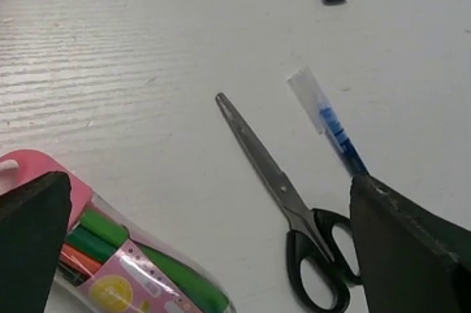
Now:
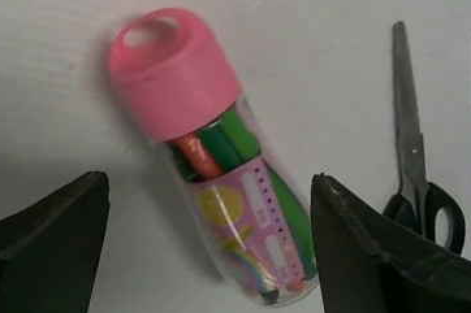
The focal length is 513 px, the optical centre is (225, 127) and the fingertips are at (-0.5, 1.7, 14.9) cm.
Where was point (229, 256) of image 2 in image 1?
out of view
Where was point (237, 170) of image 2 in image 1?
[113, 257]
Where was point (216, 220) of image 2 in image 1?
[115, 307]
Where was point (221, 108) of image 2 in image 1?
[78, 210]
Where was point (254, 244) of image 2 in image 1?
out of view
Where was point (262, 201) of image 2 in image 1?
[146, 275]
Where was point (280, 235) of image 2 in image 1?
[175, 298]
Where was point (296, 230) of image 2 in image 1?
[190, 289]
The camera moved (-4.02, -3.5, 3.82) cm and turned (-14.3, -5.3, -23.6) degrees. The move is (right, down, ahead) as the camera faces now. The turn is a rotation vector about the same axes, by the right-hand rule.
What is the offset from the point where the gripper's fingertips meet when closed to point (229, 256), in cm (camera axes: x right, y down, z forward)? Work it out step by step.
Match in image 1: out of view, so can't triangulate
Depth by eye ~ 20.9 cm
Right of the camera = (x - centre x) * depth / focal length = (229 - 225) * 20.9 / 513 = 0.2 cm
Down from the camera = (y - centre y) * depth / focal length = (256 - 127) * 20.9 / 513 = 5.3 cm
Offset = (right, down, depth) - fingertips = (0.2, 5.3, 20.9) - (-0.5, 1.7, 14.9) = (0.7, 3.6, 6.0) cm
If I closed now, would that point be between the fingertips? no
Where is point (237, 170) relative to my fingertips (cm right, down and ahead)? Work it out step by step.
Match in image 1: (113, 257)
Lens distortion: small
With the camera's turn undone = (113, 257) rotated by (14.3, 5.3, 23.6) degrees = (147, 85)
Shift in x = 147 - 237 = -90 px
Pixels from centre = 147 - 225 = -78 px
Depth = (focal length * move right - pixels from centre * move ahead) / shift = (513 * (-4.02) - (-78) * 3.82) / (-90) = (-2062.26 - (-297.96)) / (-90) = -1764.3 / (-90) = 19.6 cm
Right of the camera = (x - centre x) * depth / focal length = (237 - 225) * 19.6 / 513 = 0.5 cm
Down from the camera = (y - centre y) * depth / focal length = (170 - 127) * 19.6 / 513 = 1.6 cm
Offset = (right, down, depth) - fingertips = (0.5, 1.6, 19.6) - (-0.5, 1.7, 14.9) = (1.0, -0.1, 4.7) cm
If I closed now, would that point be between the fingertips? no
